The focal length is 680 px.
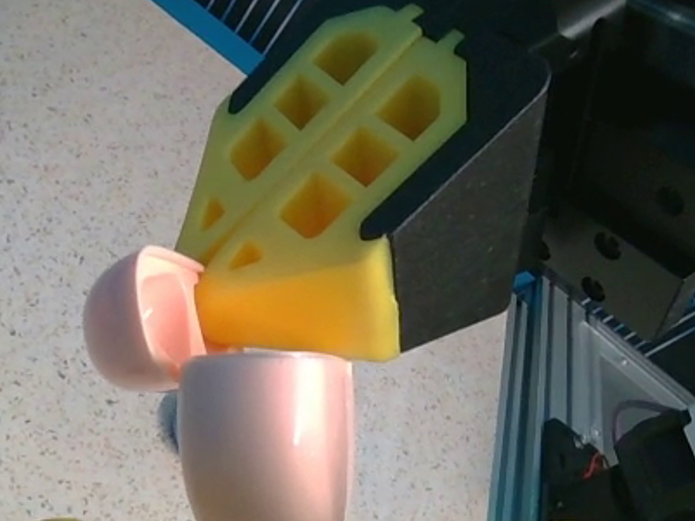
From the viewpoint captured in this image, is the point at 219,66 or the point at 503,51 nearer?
the point at 503,51

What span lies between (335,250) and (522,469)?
0.521 meters

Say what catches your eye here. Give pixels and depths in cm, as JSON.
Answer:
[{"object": "metal rail", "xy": [513, 483], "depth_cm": 55.6}, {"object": "case", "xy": [266, 452], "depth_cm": 8.1}]

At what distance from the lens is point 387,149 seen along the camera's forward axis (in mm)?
114

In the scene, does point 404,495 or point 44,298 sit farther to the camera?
point 404,495

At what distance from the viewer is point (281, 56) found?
13.2 cm

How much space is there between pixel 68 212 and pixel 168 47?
0.242 meters

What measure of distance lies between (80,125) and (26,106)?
3.9 centimetres

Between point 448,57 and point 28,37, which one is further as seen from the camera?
point 28,37

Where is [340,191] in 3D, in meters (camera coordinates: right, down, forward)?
(-0.001, -0.011, 0.114)

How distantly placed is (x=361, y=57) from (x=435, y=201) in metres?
0.037

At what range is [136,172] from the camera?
1.659 ft

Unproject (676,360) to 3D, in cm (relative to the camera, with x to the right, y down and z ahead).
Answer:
(39.5, 12.2, 82.6)

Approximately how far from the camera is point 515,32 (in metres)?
0.114

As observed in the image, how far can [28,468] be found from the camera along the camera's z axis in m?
0.333

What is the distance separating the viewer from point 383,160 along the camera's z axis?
0.116 metres

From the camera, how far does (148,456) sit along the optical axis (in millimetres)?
378

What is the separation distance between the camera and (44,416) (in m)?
0.355
